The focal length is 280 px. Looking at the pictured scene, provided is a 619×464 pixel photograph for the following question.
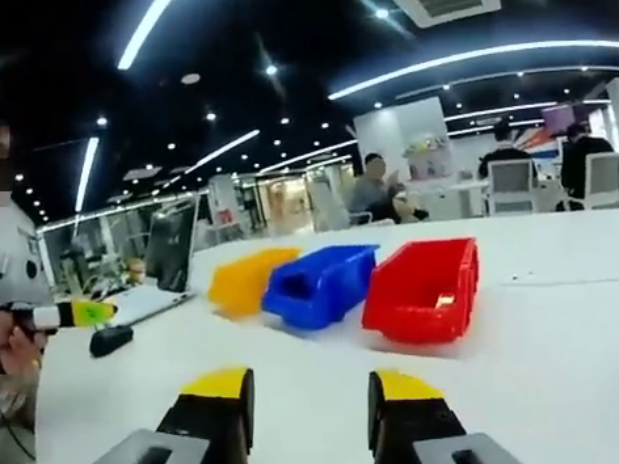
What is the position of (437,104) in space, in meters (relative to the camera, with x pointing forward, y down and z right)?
(3.467, -1.903, 1.876)

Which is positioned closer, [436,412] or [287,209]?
[436,412]

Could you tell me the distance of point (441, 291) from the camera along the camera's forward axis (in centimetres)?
35.8

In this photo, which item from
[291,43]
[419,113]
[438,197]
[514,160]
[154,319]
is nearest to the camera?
[154,319]

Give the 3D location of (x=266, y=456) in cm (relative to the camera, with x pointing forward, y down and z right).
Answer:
(15.4, 16.7, -3.2)

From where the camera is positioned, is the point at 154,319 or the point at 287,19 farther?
the point at 287,19

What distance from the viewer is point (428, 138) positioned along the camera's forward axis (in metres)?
3.62

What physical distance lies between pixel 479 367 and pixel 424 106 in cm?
426.1

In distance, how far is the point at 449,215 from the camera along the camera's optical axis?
9.512ft

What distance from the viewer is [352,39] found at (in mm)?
2599

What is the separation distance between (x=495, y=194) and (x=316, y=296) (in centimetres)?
243.6

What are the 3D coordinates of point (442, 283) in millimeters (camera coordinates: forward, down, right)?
(359, 73, 190)

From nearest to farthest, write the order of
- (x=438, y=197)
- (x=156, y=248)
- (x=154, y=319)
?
(x=154, y=319) → (x=156, y=248) → (x=438, y=197)

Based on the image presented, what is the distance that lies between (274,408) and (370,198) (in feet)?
9.43

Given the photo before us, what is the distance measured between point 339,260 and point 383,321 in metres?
0.21

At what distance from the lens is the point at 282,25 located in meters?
2.22

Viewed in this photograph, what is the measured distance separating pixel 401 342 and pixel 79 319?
0.34 m

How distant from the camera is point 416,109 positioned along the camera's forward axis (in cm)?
369.6

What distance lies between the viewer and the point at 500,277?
0.37 meters

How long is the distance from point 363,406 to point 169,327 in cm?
40.0

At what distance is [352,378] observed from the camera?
0.790 ft

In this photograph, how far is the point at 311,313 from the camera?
340 mm

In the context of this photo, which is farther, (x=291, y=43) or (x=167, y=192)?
(x=167, y=192)
